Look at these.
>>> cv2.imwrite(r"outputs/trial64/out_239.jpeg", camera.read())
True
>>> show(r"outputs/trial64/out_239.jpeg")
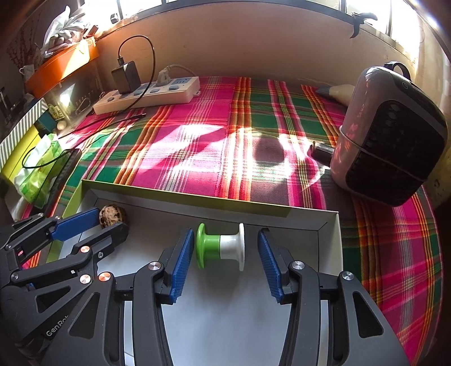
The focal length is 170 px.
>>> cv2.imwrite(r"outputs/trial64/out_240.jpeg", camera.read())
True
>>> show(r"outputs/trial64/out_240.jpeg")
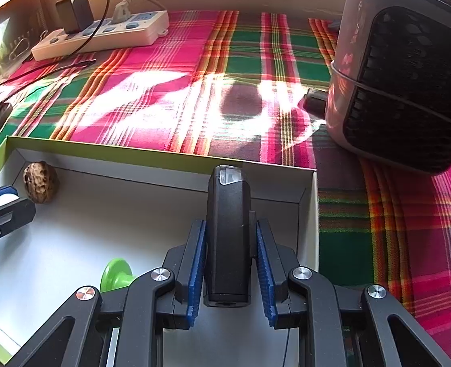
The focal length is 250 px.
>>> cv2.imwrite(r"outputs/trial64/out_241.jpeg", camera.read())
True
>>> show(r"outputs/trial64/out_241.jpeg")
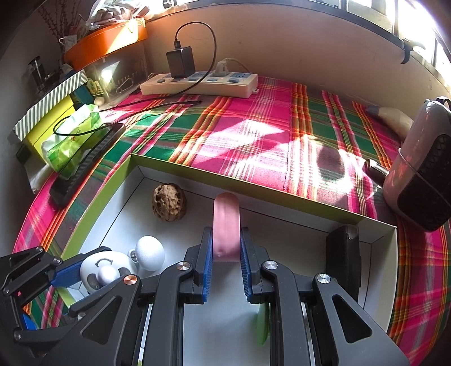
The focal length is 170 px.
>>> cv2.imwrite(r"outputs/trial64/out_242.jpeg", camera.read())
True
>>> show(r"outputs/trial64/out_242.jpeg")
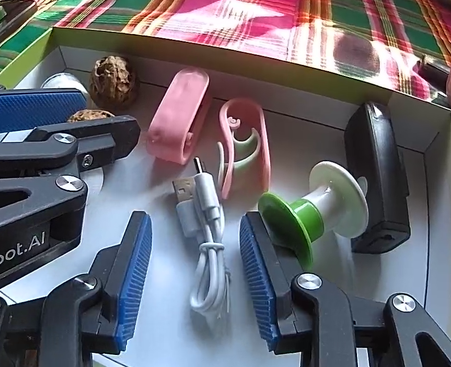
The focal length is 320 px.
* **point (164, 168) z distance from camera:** 15 centimeters
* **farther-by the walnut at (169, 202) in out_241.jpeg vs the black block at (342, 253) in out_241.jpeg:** 3 centimeters
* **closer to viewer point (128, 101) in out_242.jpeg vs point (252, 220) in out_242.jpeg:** Point (252, 220) in out_242.jpeg
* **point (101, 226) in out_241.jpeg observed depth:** 13 centimeters
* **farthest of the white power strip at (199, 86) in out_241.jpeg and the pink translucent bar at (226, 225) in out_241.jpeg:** The white power strip
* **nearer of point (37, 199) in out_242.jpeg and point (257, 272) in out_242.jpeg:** Point (37, 199) in out_242.jpeg
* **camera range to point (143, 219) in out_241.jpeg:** 14 centimeters
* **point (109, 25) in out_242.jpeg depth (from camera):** 22 centimeters
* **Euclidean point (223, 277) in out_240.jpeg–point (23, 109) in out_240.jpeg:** 31 centimeters
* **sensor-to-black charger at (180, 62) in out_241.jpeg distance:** 26 centimeters
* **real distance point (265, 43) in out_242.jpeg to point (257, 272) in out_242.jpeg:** 17 centimeters
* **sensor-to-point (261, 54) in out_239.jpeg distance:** 29 centimeters
